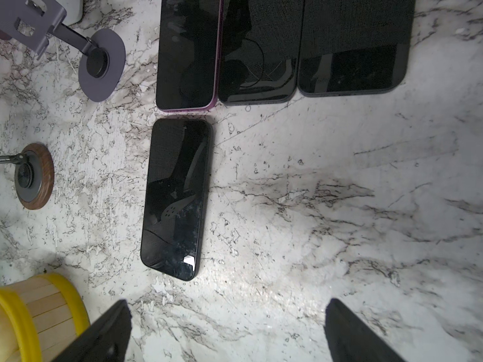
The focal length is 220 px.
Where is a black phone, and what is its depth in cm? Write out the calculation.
Pixel: (180, 156)
Edges: (168, 274), (183, 119)
Apparent size = √((183 − 168)² + (274 − 119)²) = 156 px
True size ≈ 14.6 cm
Distance = focal length × true size ÷ apparent size = 220 × 14.6 ÷ 156 = 20.6 cm
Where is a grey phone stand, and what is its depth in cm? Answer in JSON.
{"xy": [11, 15], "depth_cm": 21.4}
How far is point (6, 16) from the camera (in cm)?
21.3
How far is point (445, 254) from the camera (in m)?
0.142
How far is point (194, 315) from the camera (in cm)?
21.8
